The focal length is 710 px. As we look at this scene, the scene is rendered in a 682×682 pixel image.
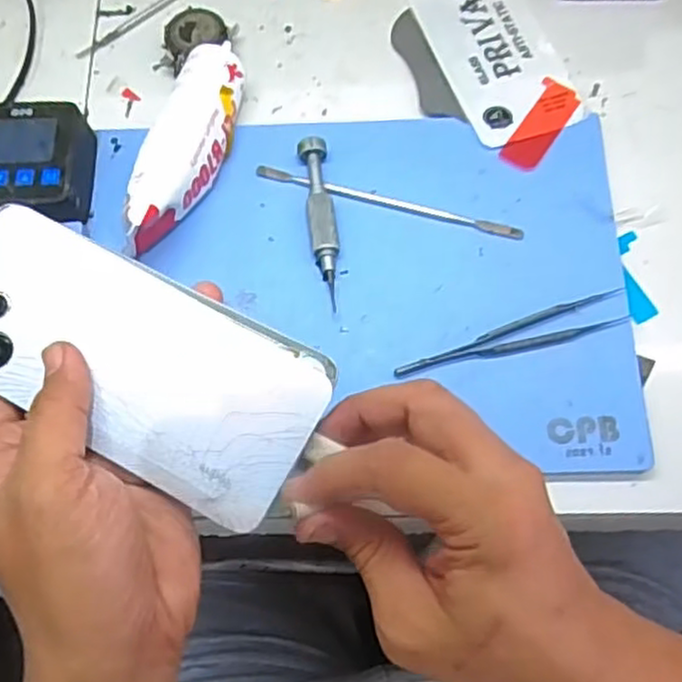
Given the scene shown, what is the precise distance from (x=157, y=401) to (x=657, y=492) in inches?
10.20

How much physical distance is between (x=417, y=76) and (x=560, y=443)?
0.250 m

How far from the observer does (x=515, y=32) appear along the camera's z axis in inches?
18.33

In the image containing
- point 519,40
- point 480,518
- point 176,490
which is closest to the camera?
point 480,518

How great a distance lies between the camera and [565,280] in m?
0.396

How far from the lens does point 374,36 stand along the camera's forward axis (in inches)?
18.64

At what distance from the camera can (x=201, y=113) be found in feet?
1.329

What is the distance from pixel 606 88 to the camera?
451 millimetres

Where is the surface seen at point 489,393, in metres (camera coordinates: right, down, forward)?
(0.079, 0.028, 0.380)

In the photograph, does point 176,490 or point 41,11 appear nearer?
point 176,490

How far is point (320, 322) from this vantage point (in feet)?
1.305

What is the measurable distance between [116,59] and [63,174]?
0.118m

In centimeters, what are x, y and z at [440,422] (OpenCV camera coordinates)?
(3.9, 3.2, 28.0)

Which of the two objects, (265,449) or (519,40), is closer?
(265,449)

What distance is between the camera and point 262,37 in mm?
474

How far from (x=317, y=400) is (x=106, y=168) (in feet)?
0.776

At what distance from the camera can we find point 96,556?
0.789ft

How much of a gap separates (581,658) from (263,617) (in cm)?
38.1

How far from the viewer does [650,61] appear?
45.8 centimetres

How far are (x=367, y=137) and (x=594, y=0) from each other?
188 mm

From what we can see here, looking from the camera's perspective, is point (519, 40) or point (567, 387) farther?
point (519, 40)

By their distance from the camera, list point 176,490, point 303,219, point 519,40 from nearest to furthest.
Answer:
point 176,490 → point 303,219 → point 519,40

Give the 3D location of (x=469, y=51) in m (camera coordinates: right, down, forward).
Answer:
(0.083, -0.188, 0.462)
